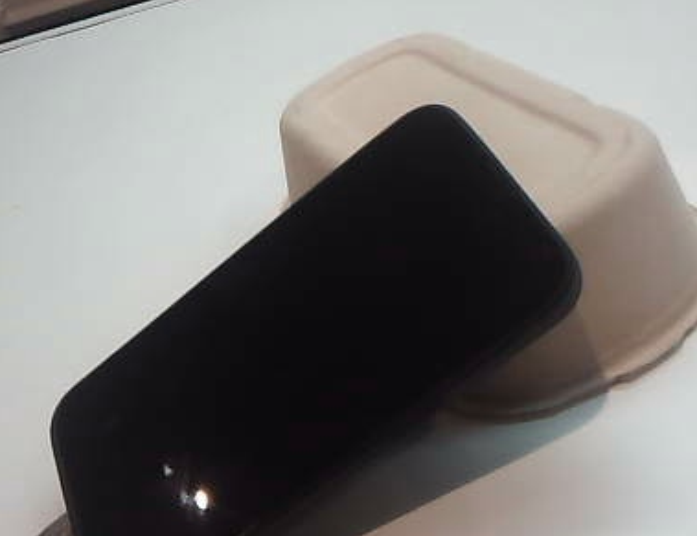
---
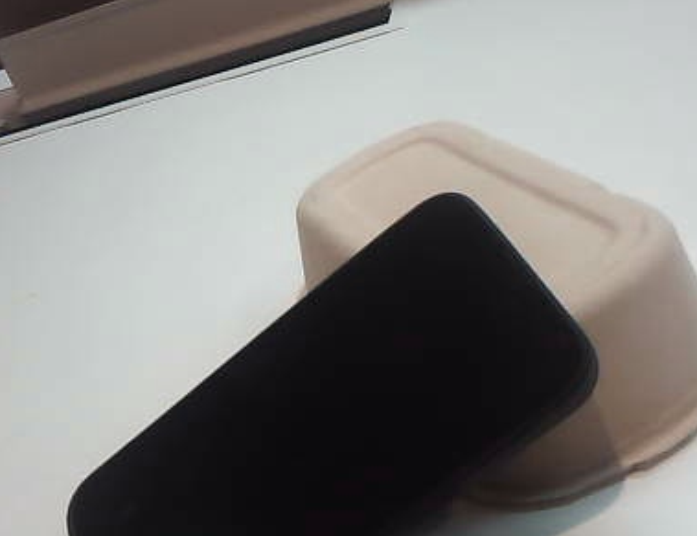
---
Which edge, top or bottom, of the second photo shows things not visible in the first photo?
top
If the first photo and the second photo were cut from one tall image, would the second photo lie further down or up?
up
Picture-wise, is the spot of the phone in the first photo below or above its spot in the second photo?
above
